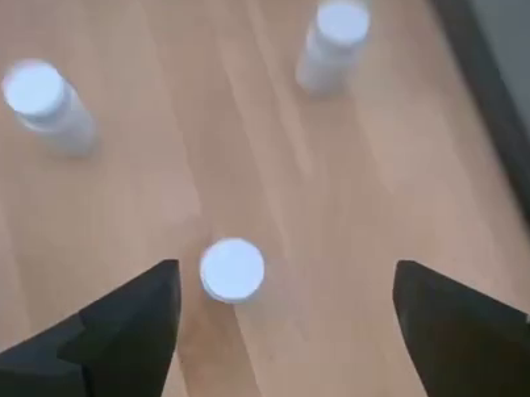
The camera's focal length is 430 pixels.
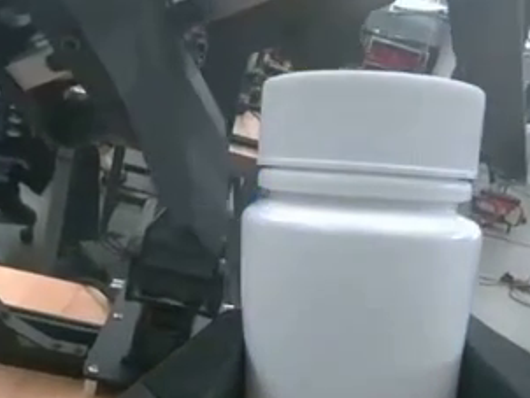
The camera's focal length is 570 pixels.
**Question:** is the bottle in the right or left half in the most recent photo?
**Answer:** right

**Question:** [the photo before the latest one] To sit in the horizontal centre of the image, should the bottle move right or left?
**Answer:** right

